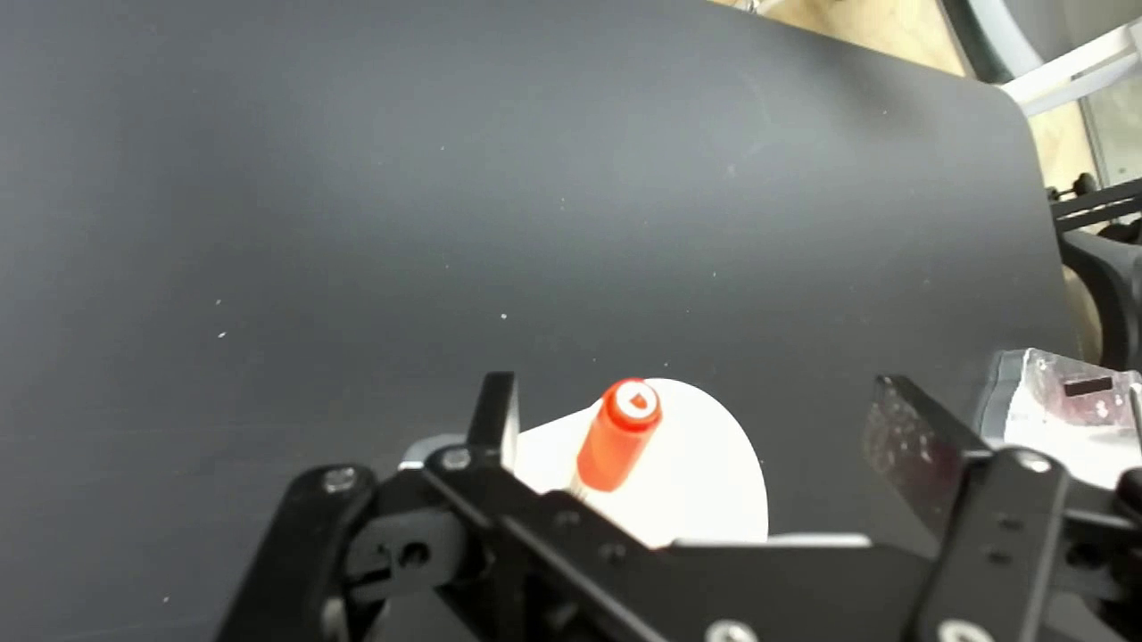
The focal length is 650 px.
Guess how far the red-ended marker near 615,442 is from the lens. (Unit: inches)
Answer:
Somewhere near 7.5 in.
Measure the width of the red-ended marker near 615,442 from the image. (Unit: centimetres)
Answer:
It's about 1.7 cm across.
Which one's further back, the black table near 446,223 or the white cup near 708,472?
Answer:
The farther one is the black table.
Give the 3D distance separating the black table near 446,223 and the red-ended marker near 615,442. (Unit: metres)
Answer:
Just about 0.163 m.
